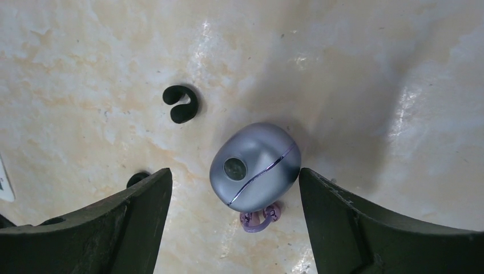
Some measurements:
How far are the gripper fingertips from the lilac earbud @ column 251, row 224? 48 millimeters
